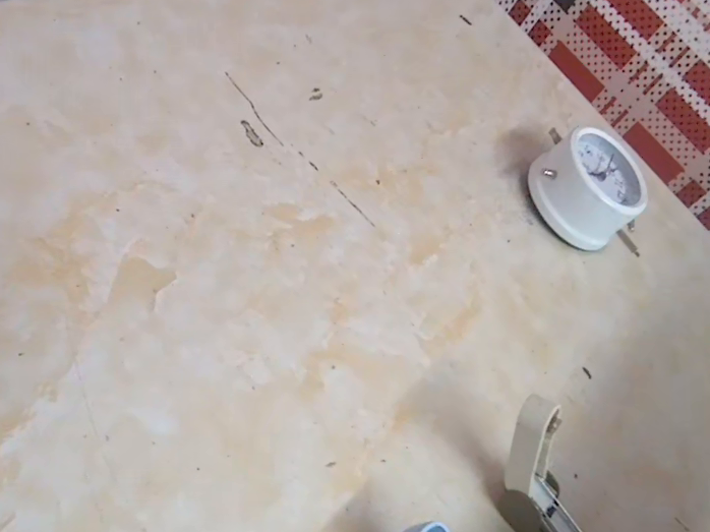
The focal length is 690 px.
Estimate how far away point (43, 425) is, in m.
0.324
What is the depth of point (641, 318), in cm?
55.1
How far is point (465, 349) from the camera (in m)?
0.457
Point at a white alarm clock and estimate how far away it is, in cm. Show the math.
Position in the image: (589, 188)
Edge pixels: (553, 146), (625, 225)
Size in pixels = sqrt((625 - 553)^2 + (225 - 146)^2) = 107 px
True size ≈ 7.9 cm
Depth = focal length * true size / size in pixels = 690 * 7.9 / 107 = 50.9 cm
